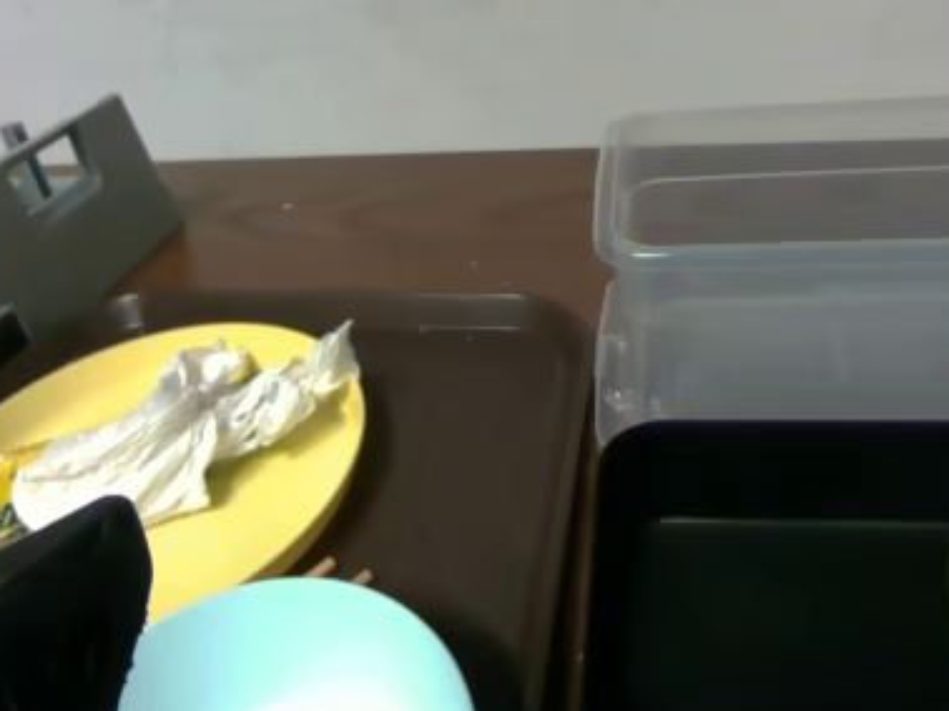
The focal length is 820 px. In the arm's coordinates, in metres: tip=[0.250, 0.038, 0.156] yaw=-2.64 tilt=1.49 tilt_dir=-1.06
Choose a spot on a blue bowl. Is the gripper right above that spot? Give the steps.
Blue bowl: pixel (302, 662)
Spot straight below the gripper: below the image
Offset right in the image ≈ -0.087 m
Offset up in the image ≈ 0.090 m
Image right, in the arm's axes = (cos(yaw), sin(yaw)) = (cos(-2.64), sin(-2.64)) = (-0.877, -0.481)
Image up, in the arm's axes = (-sin(yaw), cos(yaw)) = (0.481, -0.877)
Move = offset right × image right + offset up × image up = -0.087 × (-0.877, -0.481) + 0.090 × (0.481, -0.877) = (0.120, -0.037) m
Goal = tip + move = (0.250, 0.038) + (0.120, -0.037) = (0.370, 0.001) m
Length of the move = √(0.120² + (-0.037)²) = 0.126 m
Lined up (within 0.02 m)? 0.126 ≥ 0.02, so no
